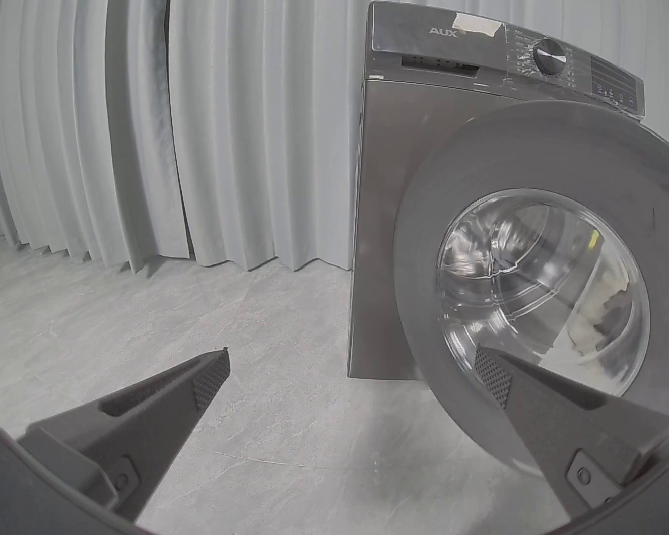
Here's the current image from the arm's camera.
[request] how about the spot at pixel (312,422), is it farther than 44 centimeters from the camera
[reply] yes
